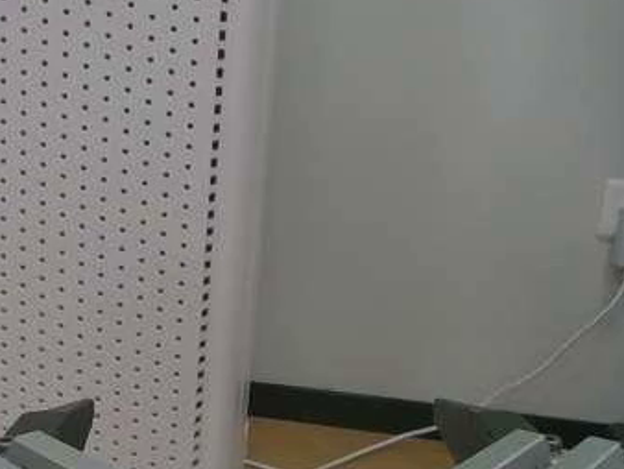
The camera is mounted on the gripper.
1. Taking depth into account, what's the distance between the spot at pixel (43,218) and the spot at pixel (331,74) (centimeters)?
59.5 centimeters
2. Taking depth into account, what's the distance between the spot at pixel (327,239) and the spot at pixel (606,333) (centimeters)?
43.9 centimeters
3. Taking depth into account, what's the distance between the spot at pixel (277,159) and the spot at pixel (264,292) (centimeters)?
21.4 centimeters
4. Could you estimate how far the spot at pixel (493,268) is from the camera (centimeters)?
The depth is 112.8 centimeters.
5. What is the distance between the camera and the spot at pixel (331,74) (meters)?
1.075 meters or so.
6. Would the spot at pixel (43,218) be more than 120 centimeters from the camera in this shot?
no
